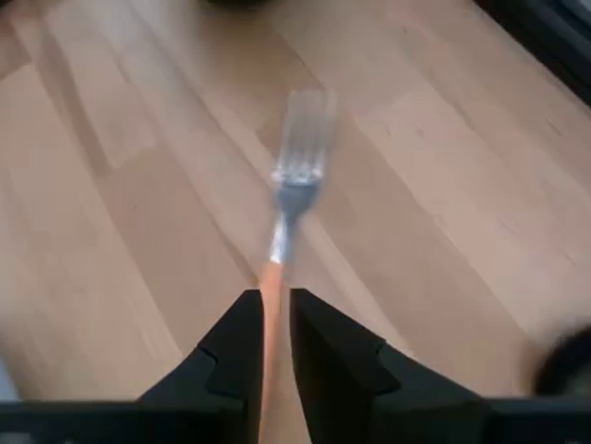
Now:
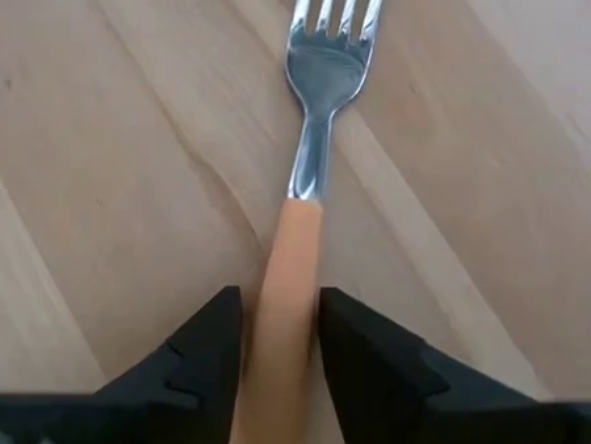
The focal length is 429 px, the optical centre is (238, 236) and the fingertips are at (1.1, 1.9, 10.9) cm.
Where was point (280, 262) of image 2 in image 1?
[264, 294]
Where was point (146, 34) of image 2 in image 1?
[204, 180]
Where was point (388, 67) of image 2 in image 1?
[332, 190]
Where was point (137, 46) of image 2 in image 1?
[199, 186]
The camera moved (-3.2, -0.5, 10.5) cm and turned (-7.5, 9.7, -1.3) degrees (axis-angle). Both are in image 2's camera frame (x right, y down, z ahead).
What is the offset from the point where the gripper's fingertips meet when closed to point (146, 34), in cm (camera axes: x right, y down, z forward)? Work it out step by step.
Match in image 1: (204, 180)
Lens distortion: small
Corrected for the turn = (204, 180) rotated by (7.5, -9.7, 1.3) degrees = (129, 117)
Parallax in y = 117 - 34 = 83 px
Pixels from centre = 117 - 236 = -119 px
Depth = (focal length * move down - pixels from centre * move ahead) / parallax = (429 * (-0.5) - (-119) * 10.5) / 83 = (-214.5 - (-1249.5)) / 83 = 1035 / 83 = 12.5 cm
Right of the camera = (x - centre x) * depth / focal length = (146 - 238) * 12.5 / 429 = -2.7 cm
Down from the camera = (y - centre y) * depth / focal length = (34 - 236) * 12.5 / 429 = -5.9 cm
Offset = (right, down, depth) - fingertips = (-2.7, -5.9, 12.5) - (1.1, 1.9, 10.9) = (-3.8, -7.8, 1.6) cm
If I closed now, would that point be between the fingertips? no
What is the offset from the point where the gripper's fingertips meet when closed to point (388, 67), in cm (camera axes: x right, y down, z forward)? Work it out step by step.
Match in image 1: (332, 190)
Lens distortion: small
Corrected for the turn = (332, 190) rotated by (7.5, -9.7, 1.3) degrees = (261, 135)
Parallax in x = 261 - 388 = -127 px
Pixels from centre = 261 - 238 = 23 px
Depth = (focal length * move right - pixels from centre * move ahead) / parallax = (429 * (-3.2) - 23 * 10.5) / (-127) = (-1372.8 - 241.5) / (-127) = -1614.3 / (-127) = 12.7 cm
Right of the camera = (x - centre x) * depth / focal length = (388 - 238) * 12.7 / 429 = 4.4 cm
Down from the camera = (y - centre y) * depth / focal length = (67 - 236) * 12.7 / 429 = -5.0 cm
Offset = (right, down, depth) - fingertips = (4.4, -5.0, 12.7) - (1.1, 1.9, 10.9) = (3.3, -6.9, 1.8) cm
If I closed now, would that point be between the fingertips? no
